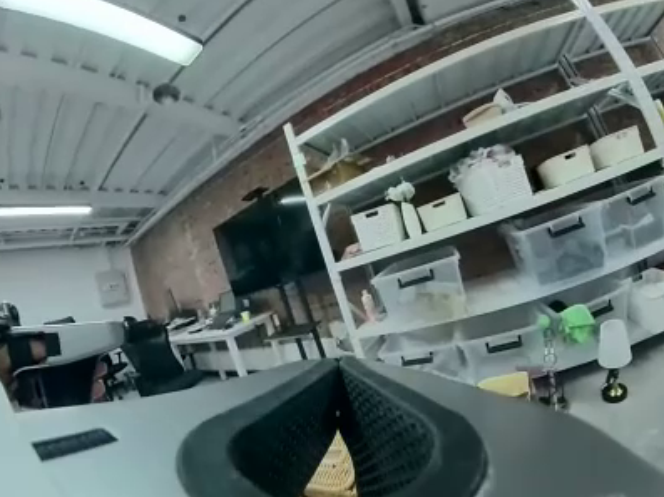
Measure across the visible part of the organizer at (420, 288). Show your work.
Real span ≈ 38.3 cm
Edge pixels: (382, 303), (460, 279)
Span in pixels = √((460 − 382)² + (303 − 279)²) = 82 px
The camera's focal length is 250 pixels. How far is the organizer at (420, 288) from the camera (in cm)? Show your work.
Depth = focal length × real span ÷ span in pixels = 250 × 38.3 ÷ 82 = 116.8 cm
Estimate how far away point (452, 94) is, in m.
1.543
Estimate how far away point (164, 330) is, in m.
2.250
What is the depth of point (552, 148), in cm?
141.3
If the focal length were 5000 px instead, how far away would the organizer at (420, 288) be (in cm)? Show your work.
Depth = focal length × real span ÷ span in pixels = 5000 × 38.3 ÷ 82 = 2335.4 cm
